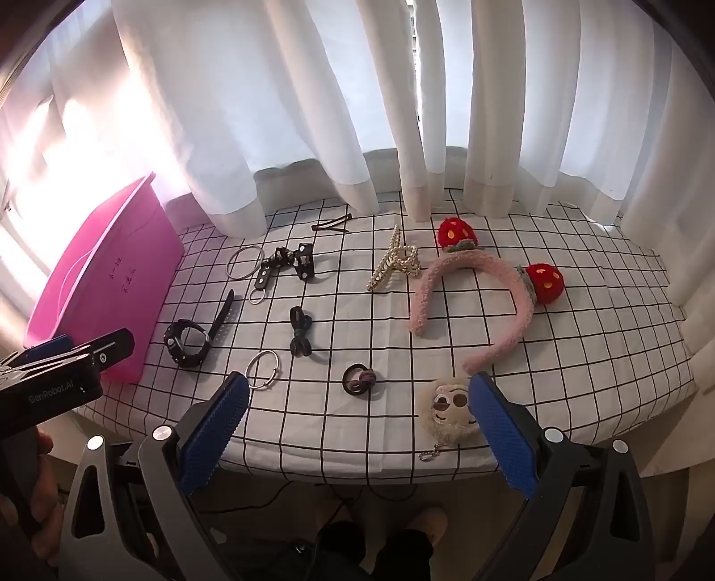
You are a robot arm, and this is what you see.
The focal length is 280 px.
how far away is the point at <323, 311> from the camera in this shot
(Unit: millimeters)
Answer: About 359 mm.
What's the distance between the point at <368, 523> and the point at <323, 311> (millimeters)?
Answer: ~895 mm
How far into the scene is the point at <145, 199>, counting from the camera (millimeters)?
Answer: Somewhere near 343 mm.
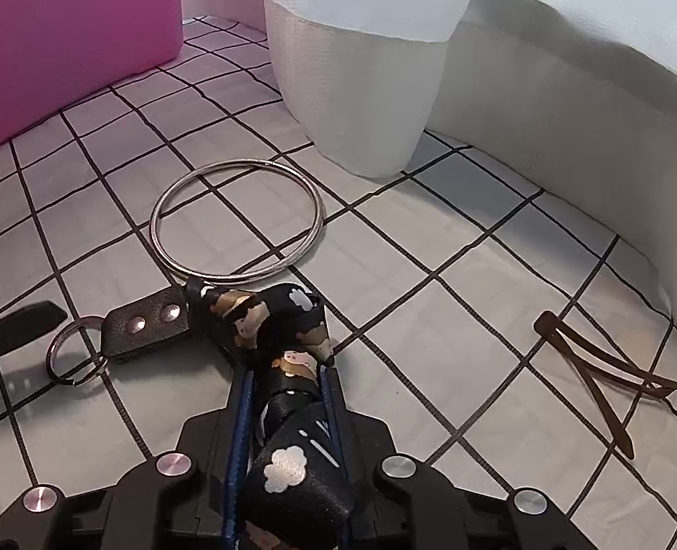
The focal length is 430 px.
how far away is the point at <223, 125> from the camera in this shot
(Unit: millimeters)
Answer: About 218 mm.
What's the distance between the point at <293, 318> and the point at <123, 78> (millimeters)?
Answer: ~248 mm
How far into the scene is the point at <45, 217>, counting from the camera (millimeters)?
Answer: Somewhere near 171 mm.
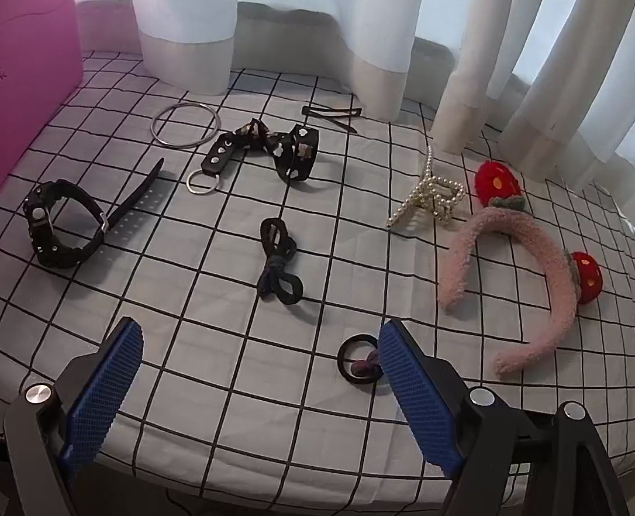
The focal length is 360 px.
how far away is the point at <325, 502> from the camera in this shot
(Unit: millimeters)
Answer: About 201 mm.
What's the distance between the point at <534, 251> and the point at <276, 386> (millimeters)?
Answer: ~293 mm
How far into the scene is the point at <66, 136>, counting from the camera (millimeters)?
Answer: Somewhere near 297 mm.
